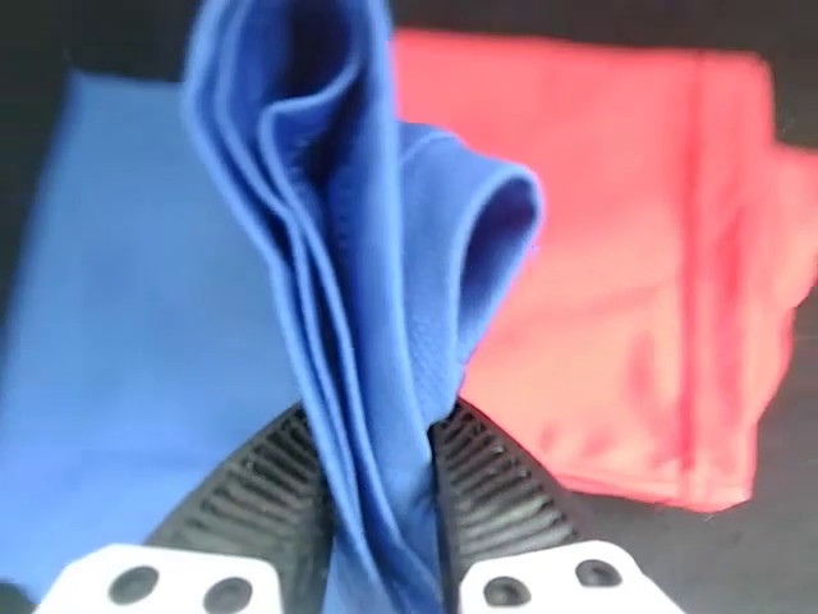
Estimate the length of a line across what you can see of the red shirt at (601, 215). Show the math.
Real size ≈ 16.1 cm
Endpoints: (583, 490), (613, 49)
Apparent size = √((613 − 583)² + (490 − 49)²) = 442 px
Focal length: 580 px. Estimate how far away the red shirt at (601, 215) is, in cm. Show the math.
Distance from the camera = focal length × real size ÷ apparent size = 580 × 16.1 ÷ 442 = 21.1 cm
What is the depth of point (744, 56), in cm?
21.7
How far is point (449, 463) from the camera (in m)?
0.10
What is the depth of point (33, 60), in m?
0.21
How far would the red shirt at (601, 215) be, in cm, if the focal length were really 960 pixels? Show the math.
Distance from the camera = focal length × real size ÷ apparent size = 960 × 16.1 ÷ 442 = 35.0 cm
